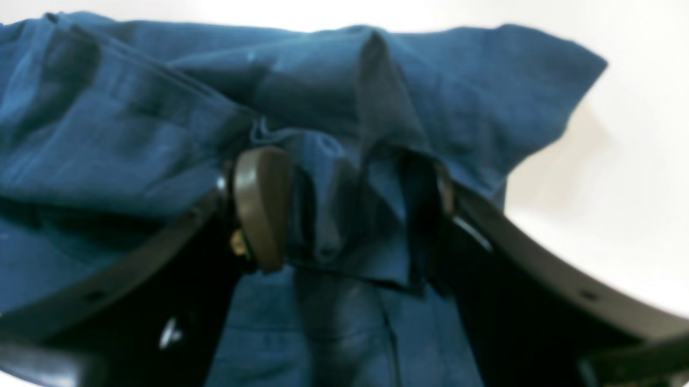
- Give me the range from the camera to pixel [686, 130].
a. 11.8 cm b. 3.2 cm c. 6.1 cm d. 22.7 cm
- a
